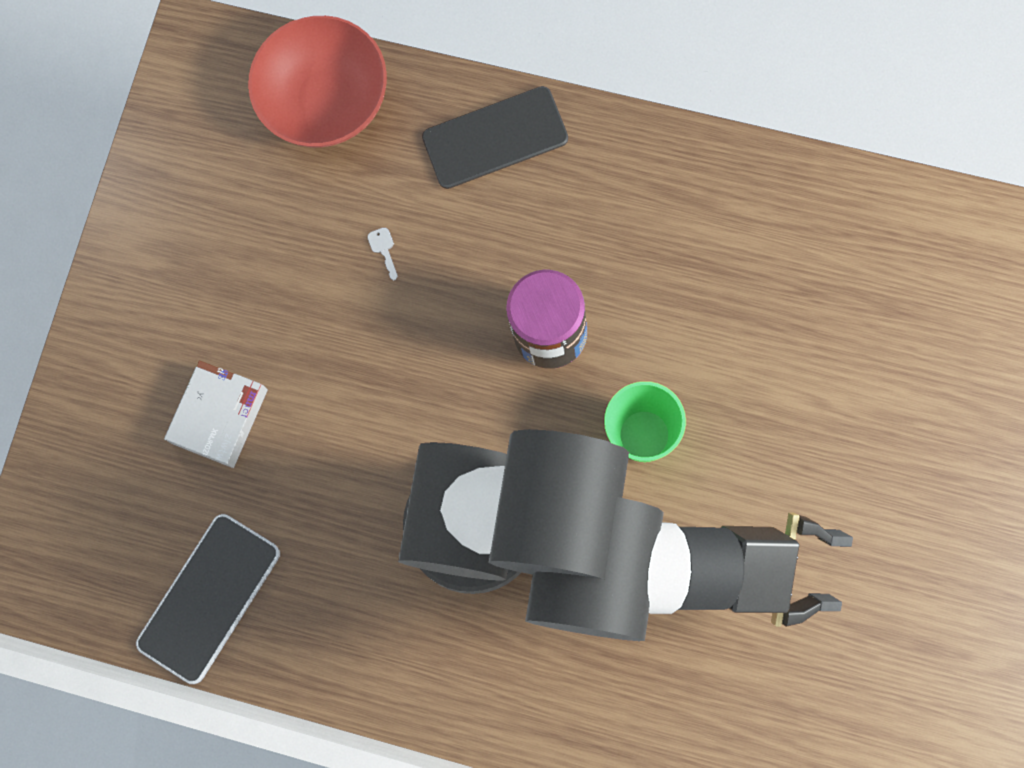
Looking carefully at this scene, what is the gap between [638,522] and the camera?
1.322 metres

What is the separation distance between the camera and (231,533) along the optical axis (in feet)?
5.256

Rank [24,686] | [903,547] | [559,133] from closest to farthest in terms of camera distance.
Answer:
1. [903,547]
2. [559,133]
3. [24,686]

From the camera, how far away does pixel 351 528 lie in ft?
5.260

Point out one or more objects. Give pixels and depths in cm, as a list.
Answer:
- cup (645,420): 160.1 cm
- phone (208,599): 159.0 cm

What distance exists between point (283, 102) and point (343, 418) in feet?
1.132

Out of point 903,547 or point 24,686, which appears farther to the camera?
point 24,686

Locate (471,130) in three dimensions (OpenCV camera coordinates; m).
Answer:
(-0.042, -0.263, 1.674)

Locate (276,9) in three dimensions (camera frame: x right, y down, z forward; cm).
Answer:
(-36.5, -58.0, 249.8)

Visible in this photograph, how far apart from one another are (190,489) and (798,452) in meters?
0.608

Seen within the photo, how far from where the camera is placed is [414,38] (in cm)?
247.2

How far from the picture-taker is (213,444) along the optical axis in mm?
1602

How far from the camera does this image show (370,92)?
5.531 feet

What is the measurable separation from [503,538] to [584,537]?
6.7 centimetres

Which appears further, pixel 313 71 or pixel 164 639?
pixel 313 71

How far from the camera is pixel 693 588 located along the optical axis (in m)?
1.353

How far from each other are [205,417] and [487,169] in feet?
1.256

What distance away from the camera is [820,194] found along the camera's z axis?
5.386 feet
